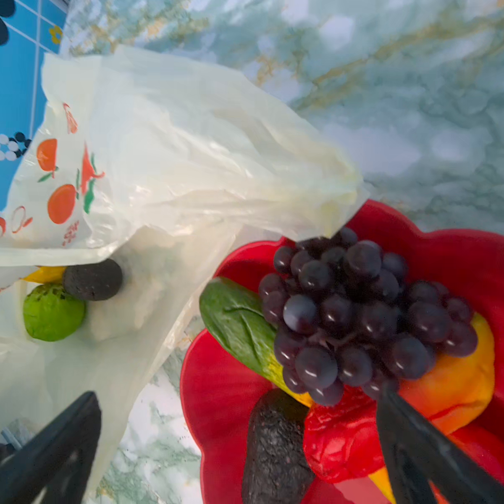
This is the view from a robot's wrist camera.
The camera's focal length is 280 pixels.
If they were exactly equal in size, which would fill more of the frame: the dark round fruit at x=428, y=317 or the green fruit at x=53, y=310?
The dark round fruit.
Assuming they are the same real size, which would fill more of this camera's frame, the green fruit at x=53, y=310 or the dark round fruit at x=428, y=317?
The dark round fruit.
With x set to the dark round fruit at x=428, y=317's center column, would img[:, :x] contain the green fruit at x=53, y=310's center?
Yes.
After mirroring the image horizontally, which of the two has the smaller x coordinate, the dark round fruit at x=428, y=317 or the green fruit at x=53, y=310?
The dark round fruit.
